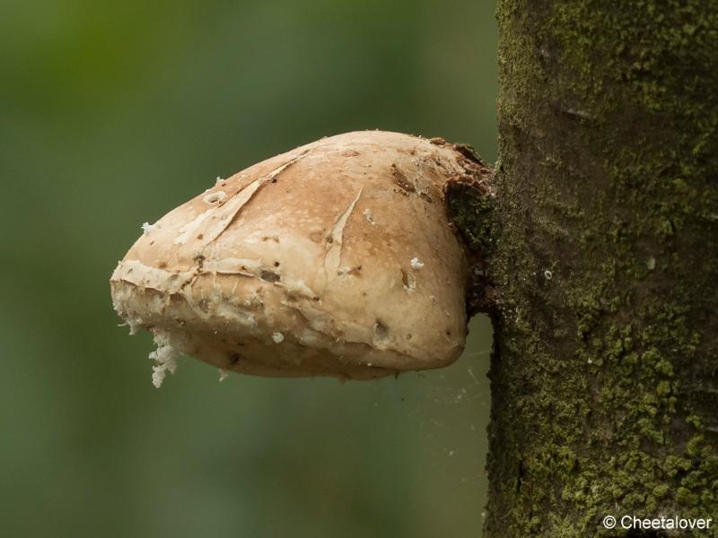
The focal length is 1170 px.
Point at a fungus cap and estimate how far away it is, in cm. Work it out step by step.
Pixel: (310, 265)
Edge pixels: (113, 303), (455, 236)
Size in pixels = sqrt((455 - 113)^2 + (303 - 236)^2) = 349 px
True size ≈ 9.0 cm
Distance from the camera = focal length * true size / size in pixels = 1170 * 9.0 / 349 = 30.2 cm
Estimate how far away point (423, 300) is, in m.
0.297
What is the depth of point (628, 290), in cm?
27.9
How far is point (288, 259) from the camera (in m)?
0.293
